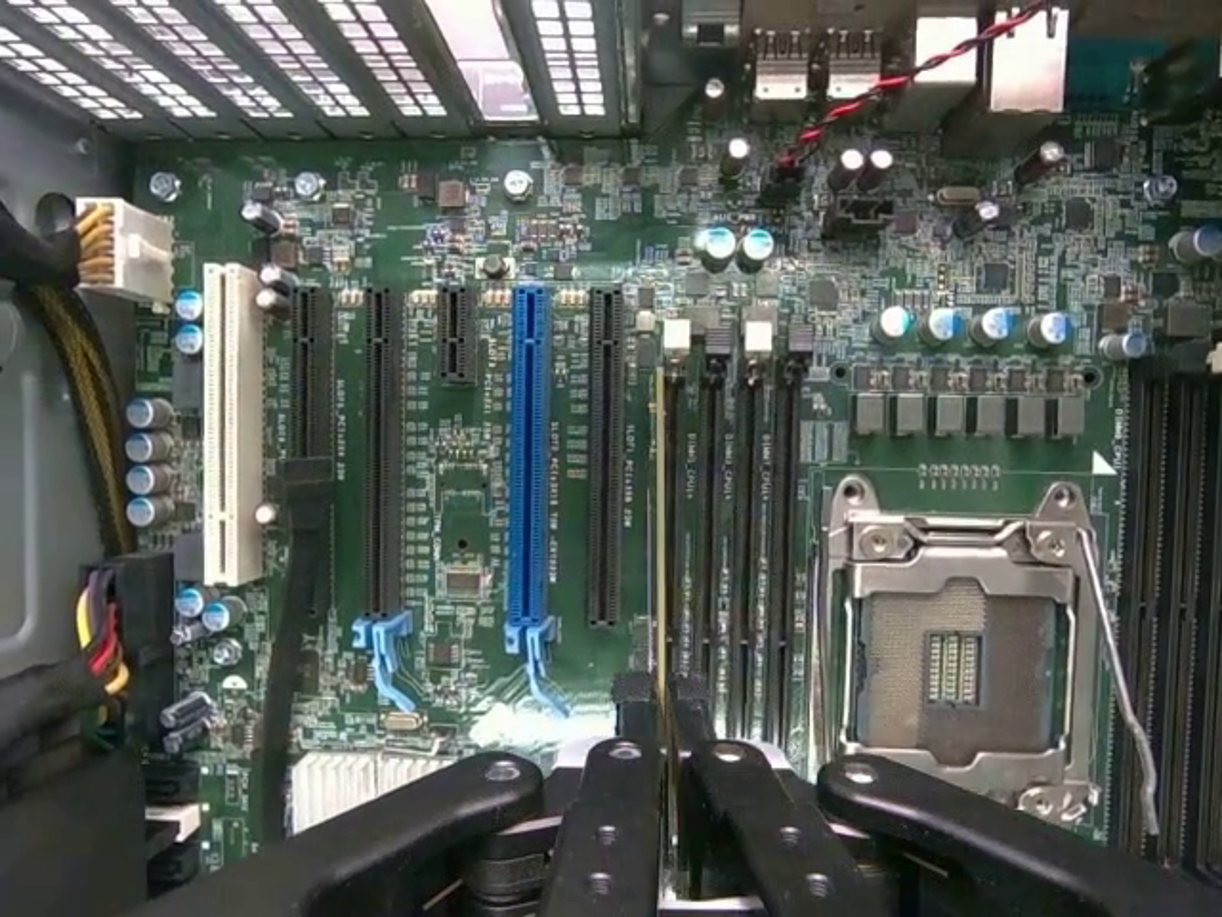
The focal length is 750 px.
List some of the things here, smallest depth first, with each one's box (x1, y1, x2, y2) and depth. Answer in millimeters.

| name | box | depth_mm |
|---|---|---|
| red and black wire | [781, 0, 1052, 166] | 176 |
| black expansion slot | [691, 329, 733, 699] | 187 |
| black expansion slot | [1111, 363, 1222, 877] | 198 |
| white expansion slot | [202, 264, 263, 586] | 198 |
| blue expansion slot | [351, 611, 416, 713] | 199 |
| black expansion slot | [365, 288, 405, 617] | 200 |
| black expansion slot | [437, 283, 479, 386] | 200 |
| blue expansion slot | [504, 285, 567, 714] | 200 |
| black expansion slot | [726, 361, 768, 737] | 201 |
| black expansion slot | [588, 287, 626, 627] | 202 |
| green computer motherboard | [137, 115, 1216, 867] | 202 |
| black memory slot | [663, 371, 684, 651] | 202 |
| black expansion slot | [290, 287, 336, 613] | 203 |
| black expansion slot | [764, 323, 813, 747] | 205 |
| white finned heatsink | [290, 751, 453, 835] | 208 |

